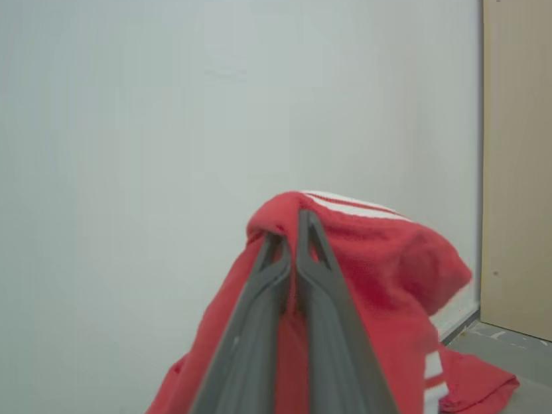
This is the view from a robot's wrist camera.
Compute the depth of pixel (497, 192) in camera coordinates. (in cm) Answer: roughly 98.2 centimetres
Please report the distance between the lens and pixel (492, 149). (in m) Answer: roughly 0.973 metres
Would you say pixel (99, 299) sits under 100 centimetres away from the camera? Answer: yes
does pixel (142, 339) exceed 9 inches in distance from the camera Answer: yes
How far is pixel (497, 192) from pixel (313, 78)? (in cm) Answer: roughly 74.5 centimetres
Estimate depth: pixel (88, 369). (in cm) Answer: roughly 44.7 centimetres
